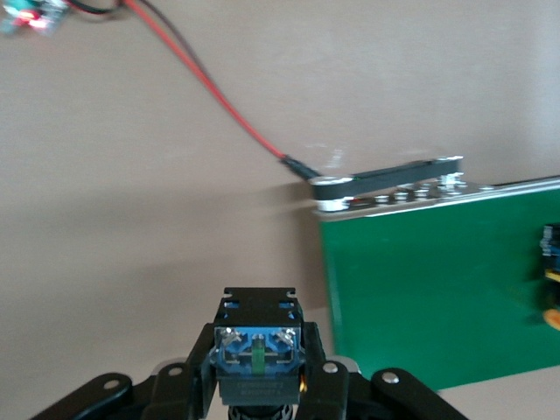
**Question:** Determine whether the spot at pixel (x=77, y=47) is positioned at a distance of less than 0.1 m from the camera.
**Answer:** no

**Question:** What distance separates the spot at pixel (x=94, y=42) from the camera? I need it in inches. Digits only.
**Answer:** 9.6

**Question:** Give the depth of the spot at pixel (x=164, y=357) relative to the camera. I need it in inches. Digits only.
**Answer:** 12.0

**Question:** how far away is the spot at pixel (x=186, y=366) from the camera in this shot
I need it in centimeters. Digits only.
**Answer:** 11.9

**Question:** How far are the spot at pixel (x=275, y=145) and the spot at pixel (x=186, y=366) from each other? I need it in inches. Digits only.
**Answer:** 7.6

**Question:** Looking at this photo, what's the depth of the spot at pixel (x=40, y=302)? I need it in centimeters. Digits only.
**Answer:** 27.9

